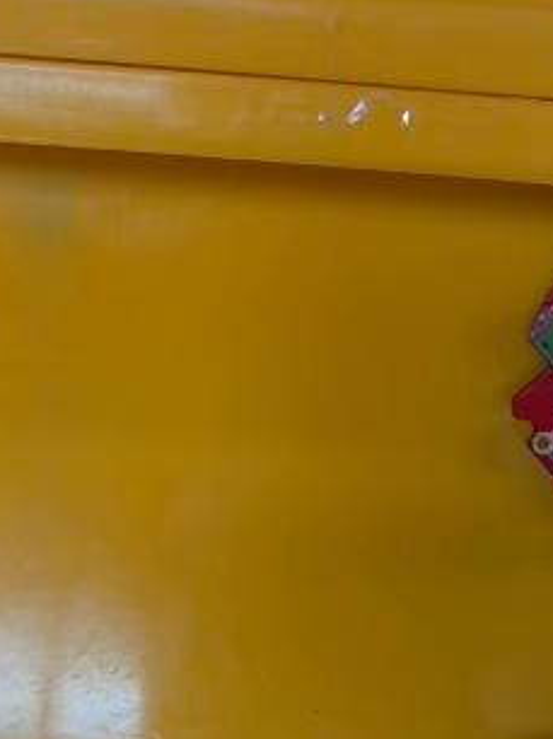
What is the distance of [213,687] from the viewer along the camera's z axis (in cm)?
28.7

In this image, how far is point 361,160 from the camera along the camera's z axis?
0.178 meters

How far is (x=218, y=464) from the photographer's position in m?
0.265

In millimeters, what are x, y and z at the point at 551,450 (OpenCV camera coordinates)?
(74, 22, 260)

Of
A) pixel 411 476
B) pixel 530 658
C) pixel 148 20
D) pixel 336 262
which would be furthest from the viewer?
pixel 530 658

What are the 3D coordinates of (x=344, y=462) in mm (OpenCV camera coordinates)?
(19, 26, 267)

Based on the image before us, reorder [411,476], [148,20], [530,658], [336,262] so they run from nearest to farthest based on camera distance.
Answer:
[148,20] → [336,262] → [411,476] → [530,658]

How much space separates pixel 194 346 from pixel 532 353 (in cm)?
9.1

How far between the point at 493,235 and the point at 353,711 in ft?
0.491

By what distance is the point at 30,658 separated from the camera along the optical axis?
0.922 ft

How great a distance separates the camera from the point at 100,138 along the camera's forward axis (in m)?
0.175

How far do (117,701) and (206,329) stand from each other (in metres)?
0.120

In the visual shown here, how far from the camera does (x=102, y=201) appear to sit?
24.1 centimetres

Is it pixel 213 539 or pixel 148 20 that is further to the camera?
pixel 213 539

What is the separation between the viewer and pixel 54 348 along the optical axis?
252 millimetres

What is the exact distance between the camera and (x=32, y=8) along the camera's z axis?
0.546 feet

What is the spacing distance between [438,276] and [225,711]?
0.146 m

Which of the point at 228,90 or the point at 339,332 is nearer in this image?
the point at 228,90

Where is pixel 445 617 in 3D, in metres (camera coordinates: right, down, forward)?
(0.050, 0.073, 0.284)

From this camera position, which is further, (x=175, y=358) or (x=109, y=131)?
(x=175, y=358)

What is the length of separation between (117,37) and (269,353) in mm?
106

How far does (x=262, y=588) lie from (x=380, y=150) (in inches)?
5.76

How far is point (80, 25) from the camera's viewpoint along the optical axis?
6.61 inches
